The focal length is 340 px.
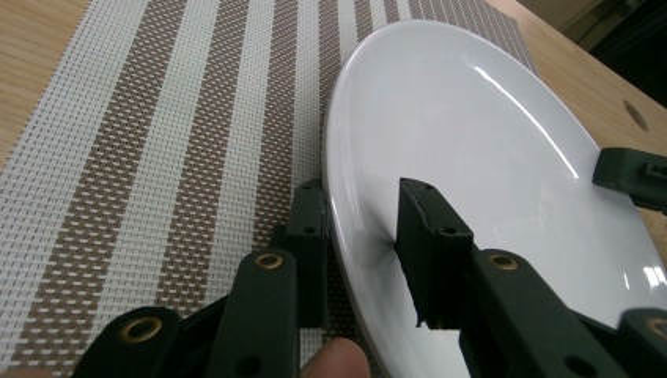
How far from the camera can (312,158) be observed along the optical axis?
12.5 cm

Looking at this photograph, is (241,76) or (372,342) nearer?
(372,342)

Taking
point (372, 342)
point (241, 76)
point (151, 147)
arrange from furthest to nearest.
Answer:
point (241, 76)
point (151, 147)
point (372, 342)

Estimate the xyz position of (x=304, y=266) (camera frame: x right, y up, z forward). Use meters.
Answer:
(-0.006, -0.016, 0.072)

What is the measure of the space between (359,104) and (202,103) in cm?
5.3

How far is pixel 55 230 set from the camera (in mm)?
77

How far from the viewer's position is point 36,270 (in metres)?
0.072

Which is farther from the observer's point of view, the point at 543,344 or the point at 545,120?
the point at 545,120

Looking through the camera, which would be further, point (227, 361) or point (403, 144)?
point (403, 144)

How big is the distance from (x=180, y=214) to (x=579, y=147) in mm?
219

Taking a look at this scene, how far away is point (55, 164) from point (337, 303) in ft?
0.257

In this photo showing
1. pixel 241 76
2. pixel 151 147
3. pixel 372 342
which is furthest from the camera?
pixel 241 76

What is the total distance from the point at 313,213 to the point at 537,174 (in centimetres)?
16.7

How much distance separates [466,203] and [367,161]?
0.064m

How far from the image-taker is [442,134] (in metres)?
0.165

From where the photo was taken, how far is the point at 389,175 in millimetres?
123

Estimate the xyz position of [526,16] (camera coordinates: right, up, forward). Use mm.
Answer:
(211, 189, 371)

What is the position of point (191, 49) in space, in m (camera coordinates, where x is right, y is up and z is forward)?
(-0.050, 0.049, 0.118)

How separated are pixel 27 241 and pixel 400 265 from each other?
3.56 inches

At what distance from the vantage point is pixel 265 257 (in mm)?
69

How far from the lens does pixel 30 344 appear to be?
2.65 inches

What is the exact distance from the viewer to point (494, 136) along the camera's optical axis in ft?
0.614

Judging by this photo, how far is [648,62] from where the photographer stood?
118.4 cm
